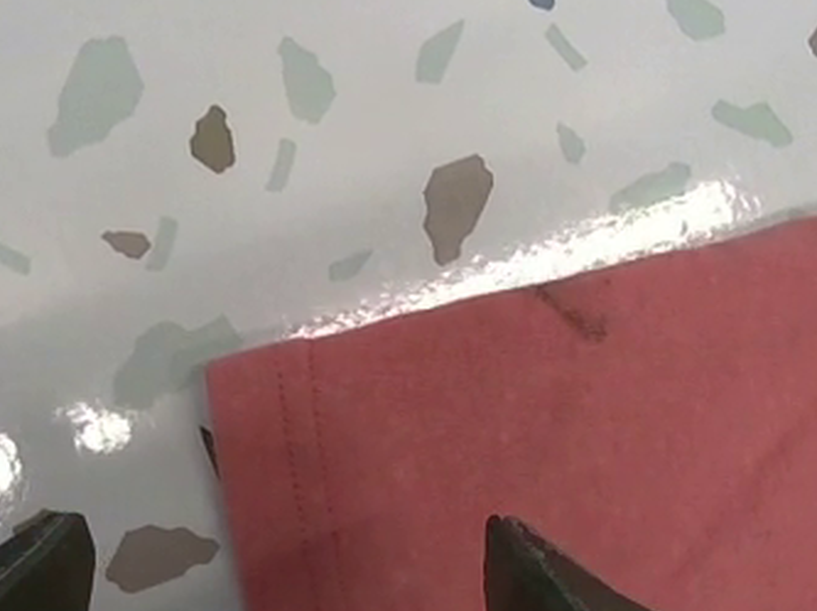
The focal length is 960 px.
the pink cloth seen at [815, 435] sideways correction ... Right 11.0 cm
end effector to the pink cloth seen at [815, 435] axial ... 4.4 cm
